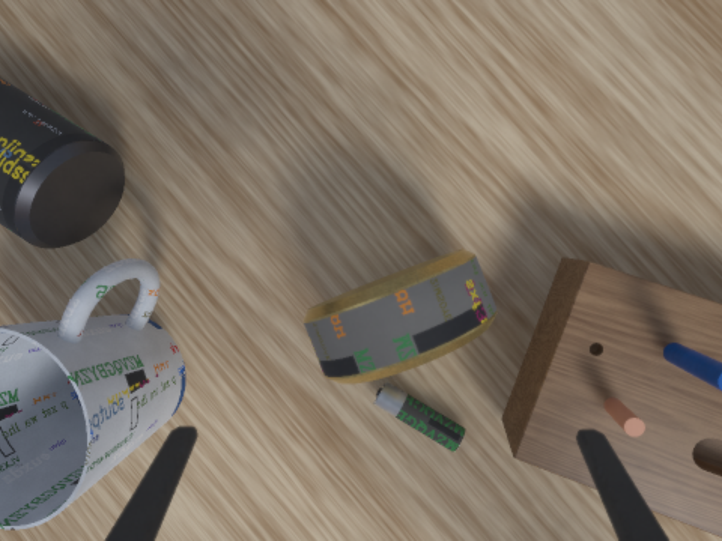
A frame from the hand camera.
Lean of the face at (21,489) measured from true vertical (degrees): 5
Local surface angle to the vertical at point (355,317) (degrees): 76
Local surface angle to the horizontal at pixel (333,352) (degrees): 39
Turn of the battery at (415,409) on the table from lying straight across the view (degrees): 29
